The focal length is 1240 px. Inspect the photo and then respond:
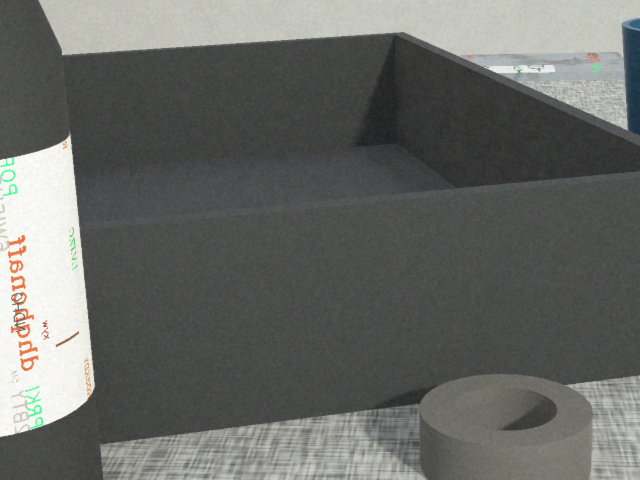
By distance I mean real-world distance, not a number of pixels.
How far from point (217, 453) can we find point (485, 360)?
0.333ft

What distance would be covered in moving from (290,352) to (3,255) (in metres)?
0.129

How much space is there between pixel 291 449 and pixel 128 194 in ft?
1.126

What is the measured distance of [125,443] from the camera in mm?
418

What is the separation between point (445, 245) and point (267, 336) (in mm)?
68

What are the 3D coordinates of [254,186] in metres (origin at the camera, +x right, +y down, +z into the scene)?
(-0.038, -0.031, 0.730)

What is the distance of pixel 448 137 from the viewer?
714mm

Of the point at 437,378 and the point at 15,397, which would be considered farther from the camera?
the point at 437,378

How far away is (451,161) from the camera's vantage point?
713 millimetres

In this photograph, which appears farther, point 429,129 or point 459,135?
point 429,129

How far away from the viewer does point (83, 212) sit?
68.8 cm

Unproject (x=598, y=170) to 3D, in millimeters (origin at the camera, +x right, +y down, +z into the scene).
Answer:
(116, -29, 518)

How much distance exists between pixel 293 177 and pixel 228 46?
0.331 feet

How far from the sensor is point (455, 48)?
3.204 meters

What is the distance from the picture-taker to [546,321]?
44.1cm

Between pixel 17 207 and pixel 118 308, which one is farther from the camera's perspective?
pixel 118 308

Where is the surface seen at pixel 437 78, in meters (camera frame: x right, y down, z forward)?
(0.068, -0.094, 0.724)

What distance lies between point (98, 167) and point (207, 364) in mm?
393

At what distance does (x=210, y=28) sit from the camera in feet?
10.413

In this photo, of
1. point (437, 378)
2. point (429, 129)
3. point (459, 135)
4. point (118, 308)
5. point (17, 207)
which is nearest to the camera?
point (17, 207)

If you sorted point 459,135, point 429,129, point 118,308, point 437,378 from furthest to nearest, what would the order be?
1. point 429,129
2. point 459,135
3. point 437,378
4. point 118,308

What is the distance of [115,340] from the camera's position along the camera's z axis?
0.408 metres

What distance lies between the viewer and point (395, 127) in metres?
0.822
